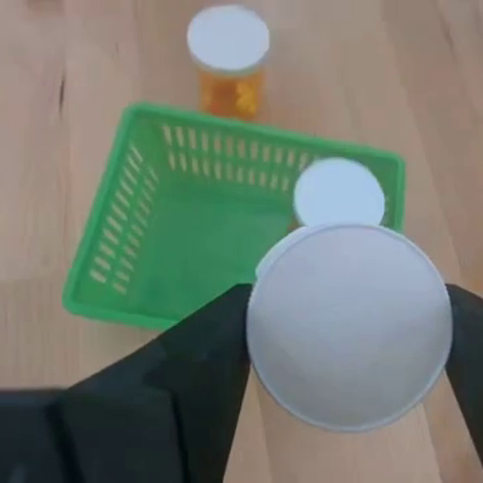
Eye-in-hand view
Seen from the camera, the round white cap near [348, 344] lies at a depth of 0.090 meters.
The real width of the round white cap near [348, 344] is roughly 0.043 meters.
